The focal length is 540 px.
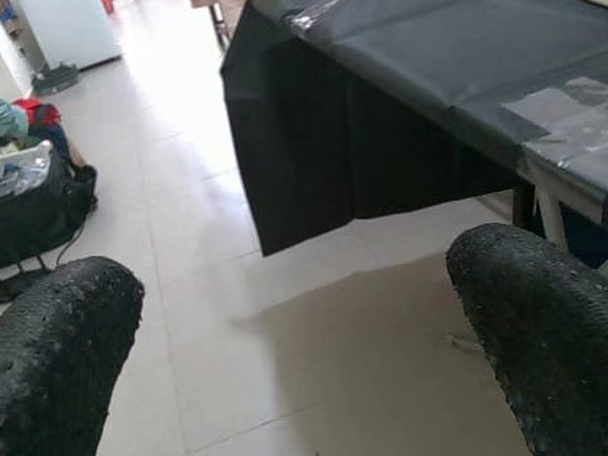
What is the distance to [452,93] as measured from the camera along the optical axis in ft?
1.110

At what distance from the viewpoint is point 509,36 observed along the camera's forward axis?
1.273 feet

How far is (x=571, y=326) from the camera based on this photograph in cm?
7.4

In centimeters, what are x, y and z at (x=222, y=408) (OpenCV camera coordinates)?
(-15.1, 33.1, 98.5)

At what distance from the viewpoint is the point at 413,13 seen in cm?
47.9

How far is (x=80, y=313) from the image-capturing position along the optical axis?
0.251ft

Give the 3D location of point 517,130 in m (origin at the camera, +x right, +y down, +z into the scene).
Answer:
(0.109, -0.050, 0.286)

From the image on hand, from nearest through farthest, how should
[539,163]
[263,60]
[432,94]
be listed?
[539,163] < [432,94] < [263,60]

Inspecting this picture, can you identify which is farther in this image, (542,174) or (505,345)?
(542,174)

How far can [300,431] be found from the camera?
914 millimetres

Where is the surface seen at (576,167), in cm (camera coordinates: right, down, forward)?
(11.9, -2.7, 24.6)

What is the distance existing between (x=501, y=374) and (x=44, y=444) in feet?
0.228

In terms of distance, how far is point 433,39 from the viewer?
1.372ft

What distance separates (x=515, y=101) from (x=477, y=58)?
72 millimetres

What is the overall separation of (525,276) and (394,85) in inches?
12.83

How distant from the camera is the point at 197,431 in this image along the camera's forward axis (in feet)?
3.136

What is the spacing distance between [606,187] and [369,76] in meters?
0.231

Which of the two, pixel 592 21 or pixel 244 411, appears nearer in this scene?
pixel 592 21

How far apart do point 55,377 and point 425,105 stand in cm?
32.2

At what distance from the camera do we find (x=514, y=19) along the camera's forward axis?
414 mm

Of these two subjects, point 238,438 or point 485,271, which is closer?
point 485,271

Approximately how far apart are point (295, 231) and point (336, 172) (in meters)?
0.139

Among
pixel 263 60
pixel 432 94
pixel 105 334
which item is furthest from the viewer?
pixel 263 60
